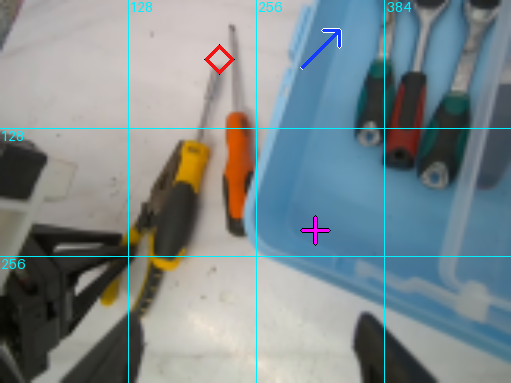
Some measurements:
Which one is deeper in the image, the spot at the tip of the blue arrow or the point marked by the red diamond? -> point marked by the red diamond
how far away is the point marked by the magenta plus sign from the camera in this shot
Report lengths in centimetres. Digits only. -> 22.2
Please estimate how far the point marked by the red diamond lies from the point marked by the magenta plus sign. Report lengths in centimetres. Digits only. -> 18.6
